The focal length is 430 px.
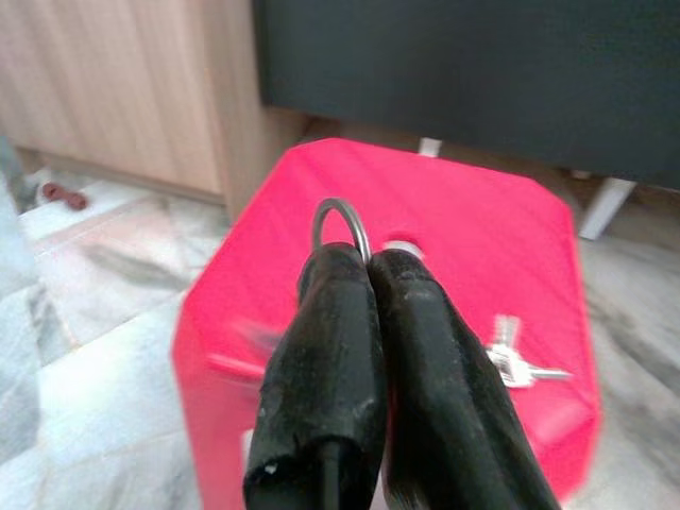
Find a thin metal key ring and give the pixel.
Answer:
(347,216)

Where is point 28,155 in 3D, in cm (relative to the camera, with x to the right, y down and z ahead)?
(-74.5, -22.5, 103.6)

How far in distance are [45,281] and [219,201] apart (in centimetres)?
37.4

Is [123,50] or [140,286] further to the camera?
[140,286]

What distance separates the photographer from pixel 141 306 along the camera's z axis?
2.669 feet

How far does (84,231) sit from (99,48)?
1.286 ft

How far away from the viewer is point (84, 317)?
0.792 meters

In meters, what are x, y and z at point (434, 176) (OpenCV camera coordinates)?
(0.088, -0.066, 0.391)

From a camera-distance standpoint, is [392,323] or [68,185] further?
[68,185]

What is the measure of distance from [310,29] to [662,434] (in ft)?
2.996

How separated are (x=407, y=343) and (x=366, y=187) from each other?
0.321 metres

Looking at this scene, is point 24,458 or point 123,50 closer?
point 24,458

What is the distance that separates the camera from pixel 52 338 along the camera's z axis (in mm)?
760

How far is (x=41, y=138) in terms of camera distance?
95.4cm

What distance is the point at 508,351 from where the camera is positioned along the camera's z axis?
236mm

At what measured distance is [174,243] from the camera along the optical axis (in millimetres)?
924

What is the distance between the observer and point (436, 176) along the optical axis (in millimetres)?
391

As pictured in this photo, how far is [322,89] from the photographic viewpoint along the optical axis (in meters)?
0.851
